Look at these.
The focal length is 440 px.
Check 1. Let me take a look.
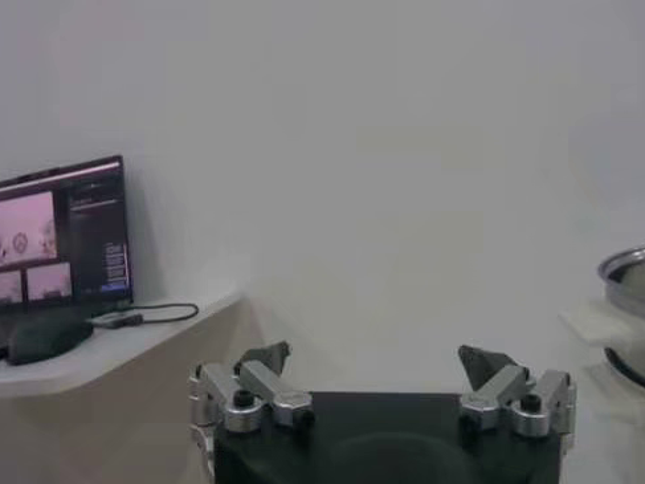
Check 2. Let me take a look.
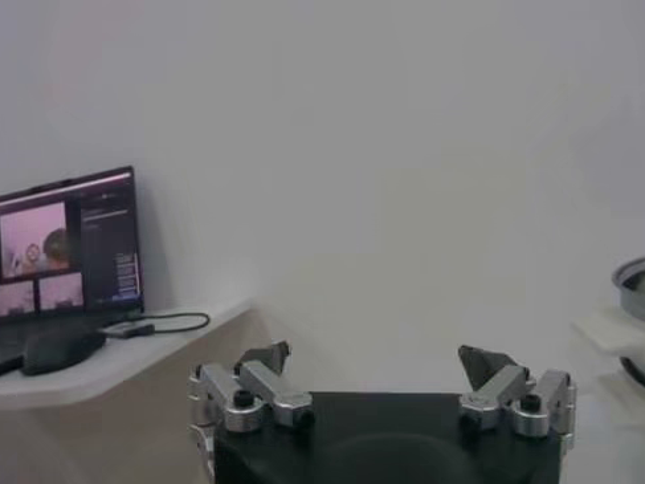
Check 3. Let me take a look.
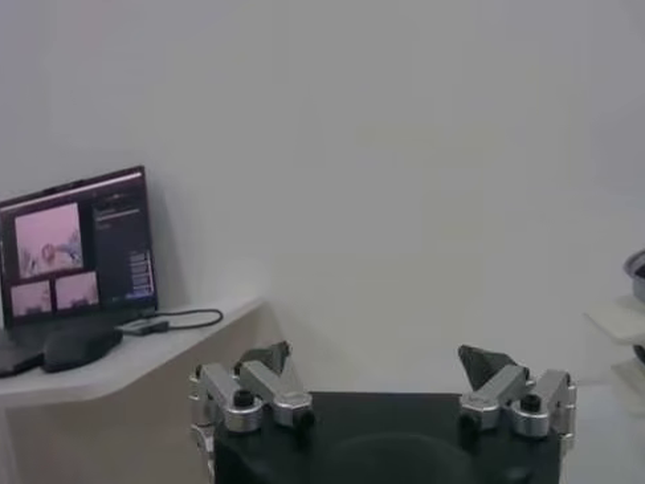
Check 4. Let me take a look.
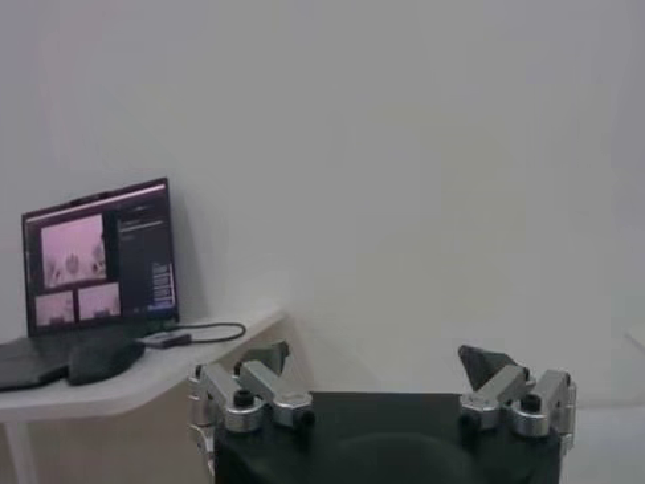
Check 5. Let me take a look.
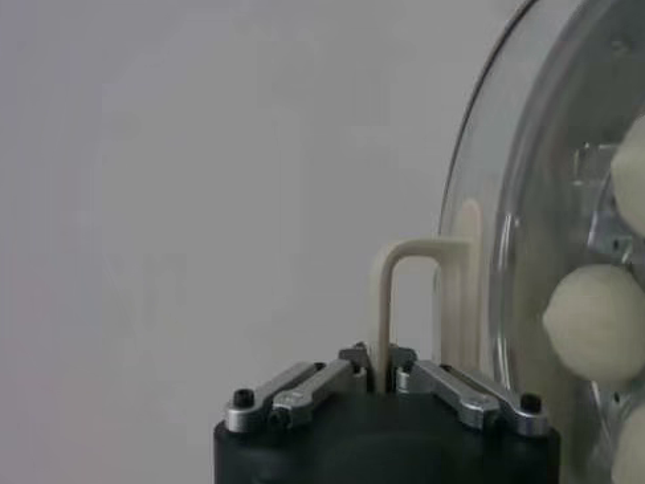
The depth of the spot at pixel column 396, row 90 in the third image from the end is 0.660 m.
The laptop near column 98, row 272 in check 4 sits 0.838 m from the camera.
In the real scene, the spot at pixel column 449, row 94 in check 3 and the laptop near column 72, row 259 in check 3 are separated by 0.724 m, point to point.
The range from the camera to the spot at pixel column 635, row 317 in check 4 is 0.551 m.
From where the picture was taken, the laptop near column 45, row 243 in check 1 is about 0.820 m away.
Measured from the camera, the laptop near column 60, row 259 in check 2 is 0.824 m away.
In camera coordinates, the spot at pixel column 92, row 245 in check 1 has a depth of 0.787 m.
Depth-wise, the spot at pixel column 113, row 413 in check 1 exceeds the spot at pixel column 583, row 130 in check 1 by 0.290 m.
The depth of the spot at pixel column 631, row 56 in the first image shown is 0.547 m.
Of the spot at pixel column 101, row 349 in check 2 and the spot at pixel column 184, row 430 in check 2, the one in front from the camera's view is the spot at pixel column 101, row 349 in check 2.
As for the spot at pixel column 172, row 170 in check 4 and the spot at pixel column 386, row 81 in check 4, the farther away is the spot at pixel column 172, row 170 in check 4.
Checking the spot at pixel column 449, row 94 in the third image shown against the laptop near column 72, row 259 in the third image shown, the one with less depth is the spot at pixel column 449, row 94 in the third image shown.
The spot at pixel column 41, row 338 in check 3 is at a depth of 0.681 m.
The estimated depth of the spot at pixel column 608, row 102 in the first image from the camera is 0.559 m.
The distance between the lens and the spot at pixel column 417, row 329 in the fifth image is 0.467 m.
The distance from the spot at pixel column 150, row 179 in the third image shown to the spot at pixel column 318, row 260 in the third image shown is 0.356 m.
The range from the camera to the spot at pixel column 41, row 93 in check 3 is 0.898 m.
